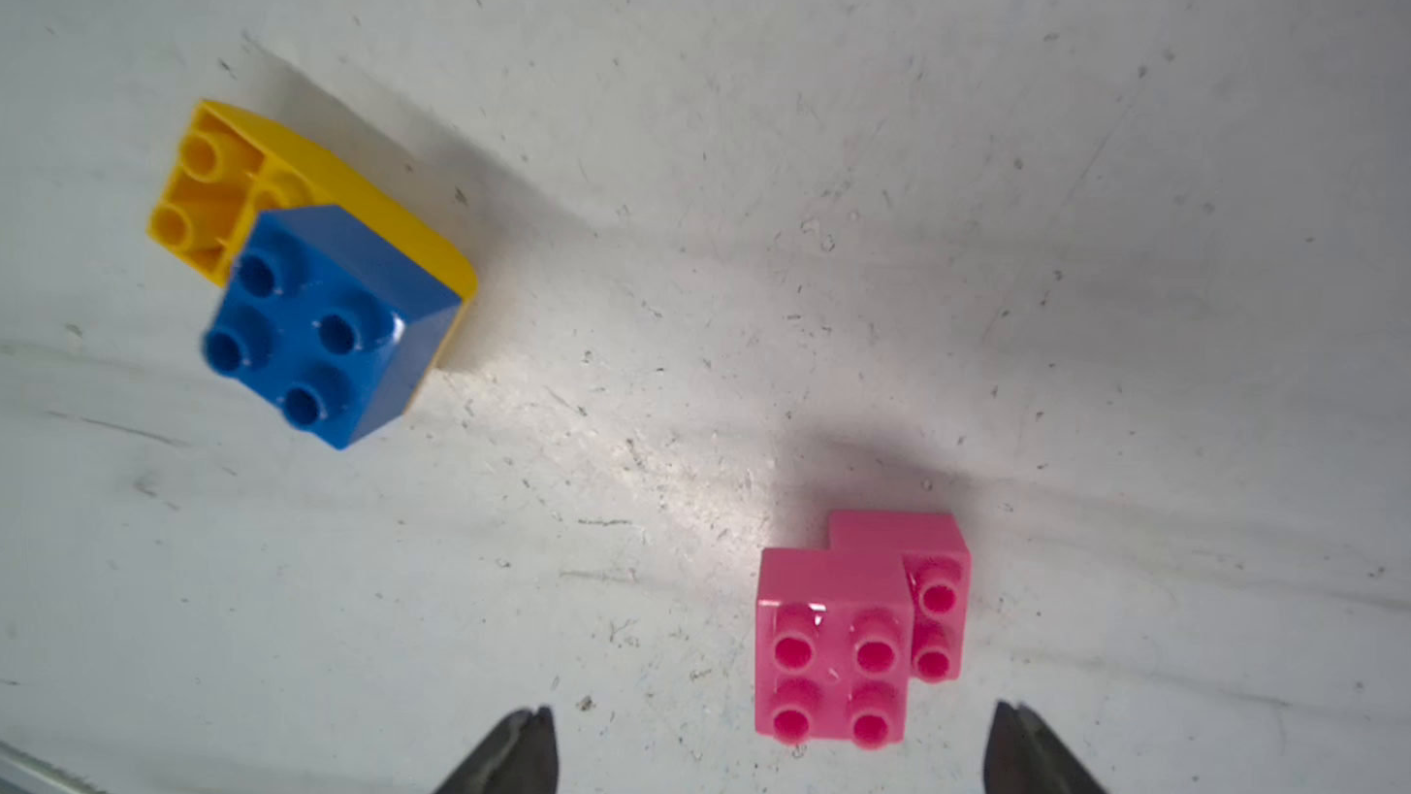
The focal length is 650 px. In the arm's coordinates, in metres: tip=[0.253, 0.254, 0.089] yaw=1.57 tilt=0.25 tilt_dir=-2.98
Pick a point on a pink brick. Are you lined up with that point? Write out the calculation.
Pink brick: pixel (831, 596)
Spot straight below the gripper: (780, 606)
Error right in the image ≈ 0.010 m
Error up in the image ≈ 0.001 m
Image right, in the arm's axes = (cos(yaw), sin(yaw)) = (cos(1.57), sin(1.57)) = (0.001, 1.000)
Image up, in the arm's axes = (-sin(yaw), cos(yaw)) = (-1.000, 0.001)
Move = error right × image right + error up × image up = 0.010 × (0.001, 1.000) + 0.001 × (-1.000, 0.001) = (-0.001, 0.010) m
New position = tip + move = (0.253, 0.254) + (-0.001, 0.010) = (0.252, 0.264) m
Length of the move = √((-0.001)² + 0.010²) = 0.010 m
Lined up (within 0.02 m)? 0.010 < 0.02, so yes
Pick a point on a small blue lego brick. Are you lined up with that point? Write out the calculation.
Small blue lego brick: pixel (334, 320)
Spot straight below the gripper: (780, 606)
Error right in the image ≈ -0.083 m
Error up in the image ≈ 0.053 m
Image right, in the arm's axes = (cos(yaw), sin(yaw)) = (cos(1.57), sin(1.57)) = (0.001, 1.000)
Image up, in the arm's axes = (-sin(yaw), cos(yaw)) = (-1.000, 0.001)
Move = error right × image right + error up × image up = -0.083 × (0.001, 1.000) + 0.053 × (-1.000, 0.001) = (-0.053, -0.083) m
New position = tip + move = (0.253, 0.254) + (-0.053, -0.083) = (0.200, 0.171) m
Length of the move = √((-0.053)² + (-0.083)²) = 0.098 m
Lined up (within 0.02 m)? 0.098 ≥ 0.02, so no
